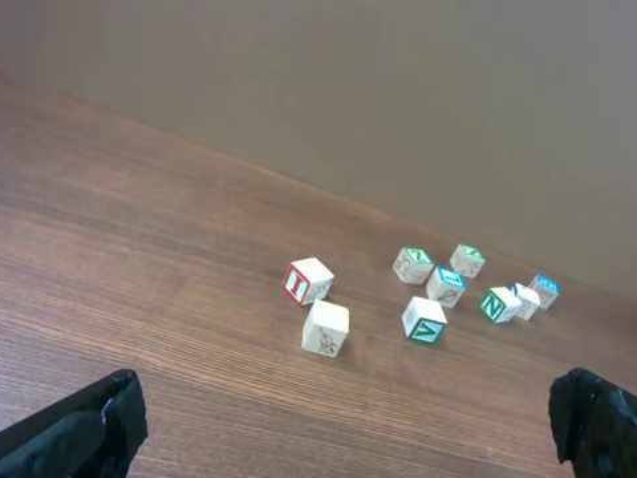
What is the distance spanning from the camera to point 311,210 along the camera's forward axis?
562mm

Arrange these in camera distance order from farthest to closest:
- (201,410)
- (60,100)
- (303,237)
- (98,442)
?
(60,100)
(303,237)
(201,410)
(98,442)

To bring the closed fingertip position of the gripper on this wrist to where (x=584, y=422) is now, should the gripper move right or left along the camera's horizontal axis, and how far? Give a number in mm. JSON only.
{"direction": "right", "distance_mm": 46}

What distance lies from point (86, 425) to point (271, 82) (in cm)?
54.3

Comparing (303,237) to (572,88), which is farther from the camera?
(572,88)

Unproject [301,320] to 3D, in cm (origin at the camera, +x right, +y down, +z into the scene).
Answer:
(-1.4, 7.1, 37.7)

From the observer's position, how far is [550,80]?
0.531 meters

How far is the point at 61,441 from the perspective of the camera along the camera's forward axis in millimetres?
73

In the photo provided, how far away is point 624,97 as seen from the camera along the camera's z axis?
53.2 centimetres

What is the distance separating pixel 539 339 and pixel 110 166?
1.713 feet

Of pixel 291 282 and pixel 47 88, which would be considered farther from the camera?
pixel 47 88

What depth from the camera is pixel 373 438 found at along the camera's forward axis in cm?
29.8

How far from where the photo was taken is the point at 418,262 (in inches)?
18.86

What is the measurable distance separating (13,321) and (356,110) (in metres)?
0.439

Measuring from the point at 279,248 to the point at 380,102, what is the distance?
0.821 ft

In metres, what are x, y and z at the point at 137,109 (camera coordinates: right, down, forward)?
(-0.243, -0.174, 0.600)

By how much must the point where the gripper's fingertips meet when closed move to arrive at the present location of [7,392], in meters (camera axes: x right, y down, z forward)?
(-0.176, 0.050, 0.153)

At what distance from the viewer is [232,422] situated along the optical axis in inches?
10.83

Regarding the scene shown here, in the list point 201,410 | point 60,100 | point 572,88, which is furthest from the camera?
point 60,100

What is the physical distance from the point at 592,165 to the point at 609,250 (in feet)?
0.507

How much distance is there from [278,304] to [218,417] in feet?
0.408

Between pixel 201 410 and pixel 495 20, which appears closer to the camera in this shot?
pixel 201 410

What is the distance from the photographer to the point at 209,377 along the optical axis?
0.298 meters

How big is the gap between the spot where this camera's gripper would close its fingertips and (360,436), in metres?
0.227

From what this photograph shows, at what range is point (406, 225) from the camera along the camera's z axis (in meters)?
0.629

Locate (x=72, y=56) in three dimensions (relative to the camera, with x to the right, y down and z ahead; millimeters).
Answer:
(-313, -233, 575)

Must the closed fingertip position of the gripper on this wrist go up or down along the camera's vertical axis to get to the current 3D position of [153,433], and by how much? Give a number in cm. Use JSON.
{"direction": "down", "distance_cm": 7.8}
